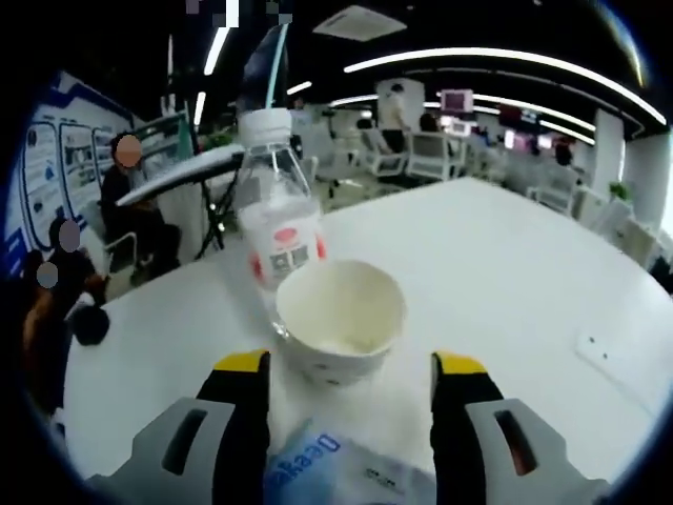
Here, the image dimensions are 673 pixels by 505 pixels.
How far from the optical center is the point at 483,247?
1.020 ft

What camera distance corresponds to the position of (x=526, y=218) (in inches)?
16.84

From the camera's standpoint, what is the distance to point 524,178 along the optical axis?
6.302 feet

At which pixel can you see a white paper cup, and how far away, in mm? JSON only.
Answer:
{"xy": [342, 314], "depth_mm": 150}

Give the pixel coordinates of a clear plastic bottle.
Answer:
(276, 226)

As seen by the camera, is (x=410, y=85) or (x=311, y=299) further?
(x=410, y=85)

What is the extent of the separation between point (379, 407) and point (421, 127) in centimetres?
250.9

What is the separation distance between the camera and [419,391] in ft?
0.462

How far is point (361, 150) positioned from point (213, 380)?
9.562 ft

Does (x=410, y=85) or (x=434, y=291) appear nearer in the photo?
(x=434, y=291)

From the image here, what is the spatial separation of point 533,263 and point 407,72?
17.307ft

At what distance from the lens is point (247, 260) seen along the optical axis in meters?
0.296

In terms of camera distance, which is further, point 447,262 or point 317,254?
point 447,262

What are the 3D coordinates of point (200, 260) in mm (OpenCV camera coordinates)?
(-233, 5, 299)

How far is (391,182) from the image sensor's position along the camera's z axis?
256.6cm

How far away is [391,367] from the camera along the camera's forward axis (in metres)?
0.161

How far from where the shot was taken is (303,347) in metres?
0.096

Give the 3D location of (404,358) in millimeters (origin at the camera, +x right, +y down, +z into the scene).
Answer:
(47, 84, 168)

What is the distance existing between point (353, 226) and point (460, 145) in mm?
3220
